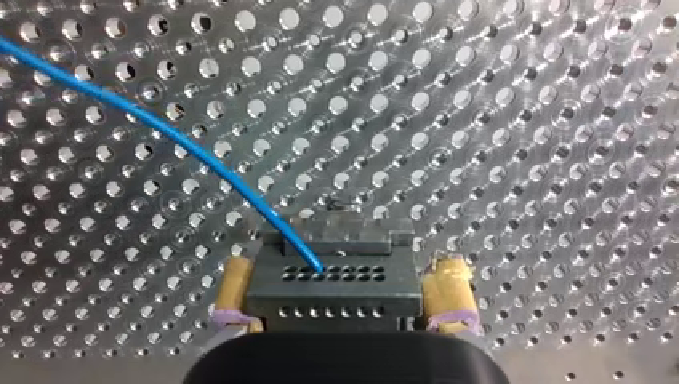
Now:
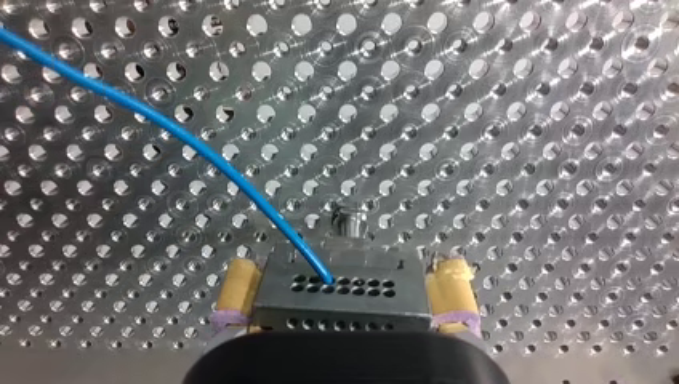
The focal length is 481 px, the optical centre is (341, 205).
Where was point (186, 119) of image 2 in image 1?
[178, 117]
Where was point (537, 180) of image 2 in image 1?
[529, 165]
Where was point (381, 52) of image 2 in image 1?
[369, 43]
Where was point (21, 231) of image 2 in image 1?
[13, 237]
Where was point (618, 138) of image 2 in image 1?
[608, 120]
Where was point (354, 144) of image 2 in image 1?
[346, 137]
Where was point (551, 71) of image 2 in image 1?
[537, 55]
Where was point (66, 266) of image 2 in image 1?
[59, 272]
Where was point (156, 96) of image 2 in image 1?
[147, 95]
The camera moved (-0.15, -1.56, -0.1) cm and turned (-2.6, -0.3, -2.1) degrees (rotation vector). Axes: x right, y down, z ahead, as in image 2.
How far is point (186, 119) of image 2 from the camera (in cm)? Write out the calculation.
Same point in image 1: (178, 117)
Lens distortion: small
With the camera's turn undone = (178, 117) rotated by (2.6, 0.3, 2.1) degrees = (183, 88)
Disparity in y = 88 − 119 = -31 px
Pixels from centre = 88 − 205 = -117 px
Depth = (focal length × move down − pixels from centre × move ahead) ÷ disparity = (481 × (-1.56) − (-117) × (-0.1)) ÷ (-31) = (-750.36 − 11.7) ÷ (-31) = -762.06 ÷ (-31) = 24.6 cm
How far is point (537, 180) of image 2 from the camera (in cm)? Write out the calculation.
Same point in image 1: (529, 165)
Lens distortion: small
With the camera's turn undone = (529, 165) rotated by (2.6, 0.3, 2.1) degrees = (535, 150)
Disparity in y = 150 − 180 = -30 px
Pixels from centre = 150 − 205 = -55 px
Depth = (focal length × move down − pixels from centre × move ahead) ÷ disparity = (481 × (-1.56) − (-55) × (-0.1)) ÷ (-30) = (-750.36 − 5.5) ÷ (-30) = -755.86 ÷ (-30) = 25.2 cm
